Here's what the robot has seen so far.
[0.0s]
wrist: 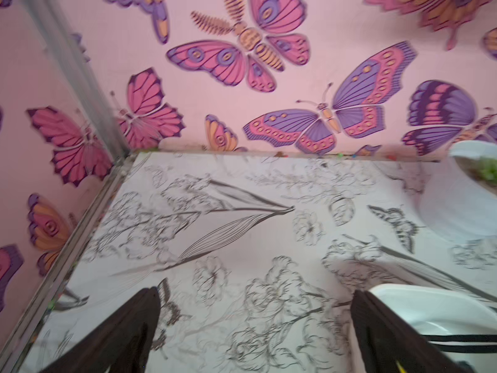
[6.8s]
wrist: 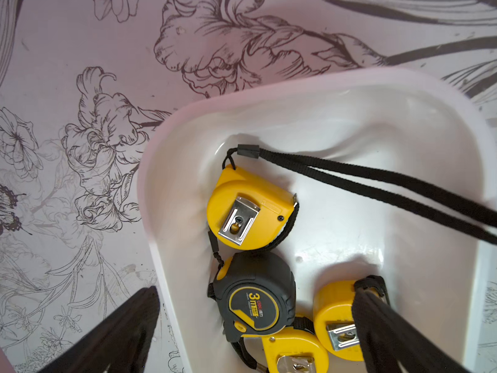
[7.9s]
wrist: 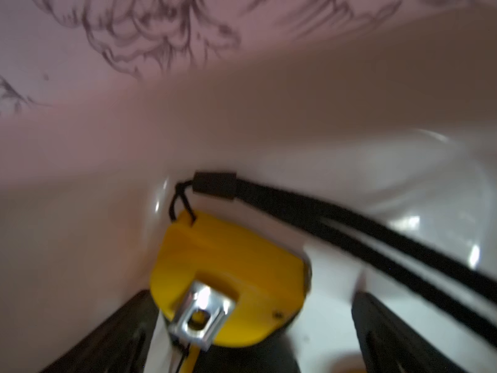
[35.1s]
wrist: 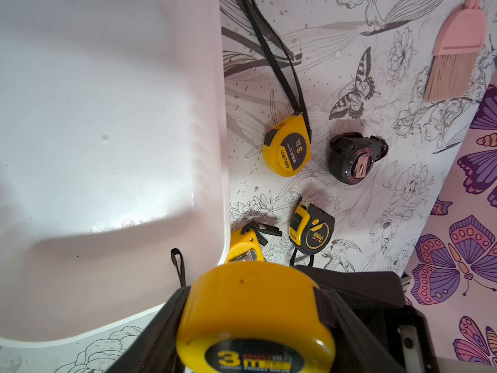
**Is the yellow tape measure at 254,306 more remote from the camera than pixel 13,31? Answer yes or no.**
No.

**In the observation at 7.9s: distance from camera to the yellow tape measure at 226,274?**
74 millimetres.

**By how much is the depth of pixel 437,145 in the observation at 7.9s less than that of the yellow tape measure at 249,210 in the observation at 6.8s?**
83 millimetres.

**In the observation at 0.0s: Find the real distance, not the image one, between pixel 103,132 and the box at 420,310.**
608 millimetres.

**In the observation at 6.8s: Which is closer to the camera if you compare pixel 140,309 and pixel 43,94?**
Pixel 140,309.

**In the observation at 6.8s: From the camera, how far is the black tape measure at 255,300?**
157 millimetres.

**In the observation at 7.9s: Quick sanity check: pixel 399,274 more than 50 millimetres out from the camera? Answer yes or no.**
Yes.

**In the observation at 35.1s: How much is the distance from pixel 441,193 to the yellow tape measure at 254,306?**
634 millimetres.

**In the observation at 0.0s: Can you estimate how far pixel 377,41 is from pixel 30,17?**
519 millimetres.

